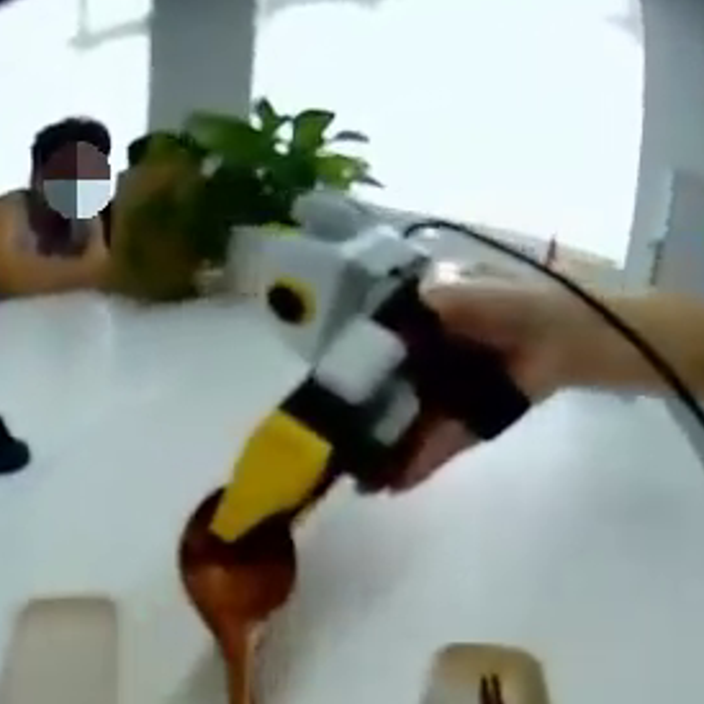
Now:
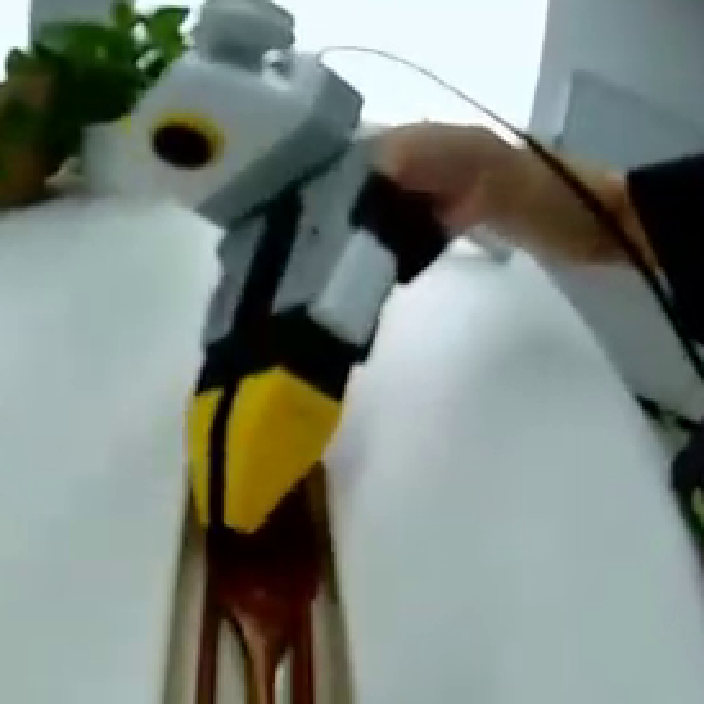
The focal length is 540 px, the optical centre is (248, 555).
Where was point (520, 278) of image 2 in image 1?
[647, 416]
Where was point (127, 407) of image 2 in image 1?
[349, 577]
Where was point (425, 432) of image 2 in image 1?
[600, 613]
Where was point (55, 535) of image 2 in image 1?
out of view
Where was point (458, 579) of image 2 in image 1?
out of view
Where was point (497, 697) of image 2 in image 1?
out of view
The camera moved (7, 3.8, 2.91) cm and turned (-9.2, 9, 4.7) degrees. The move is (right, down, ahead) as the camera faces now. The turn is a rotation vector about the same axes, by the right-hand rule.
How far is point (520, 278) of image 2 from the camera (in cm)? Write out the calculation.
Same point in image 1: (647, 416)
Lens distortion: too large to triangulate
Depth ≈ 55.8 cm
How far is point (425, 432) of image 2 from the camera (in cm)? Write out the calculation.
Same point in image 1: (600, 613)
Lens distortion: too large to triangulate
Depth ≈ 26.9 cm
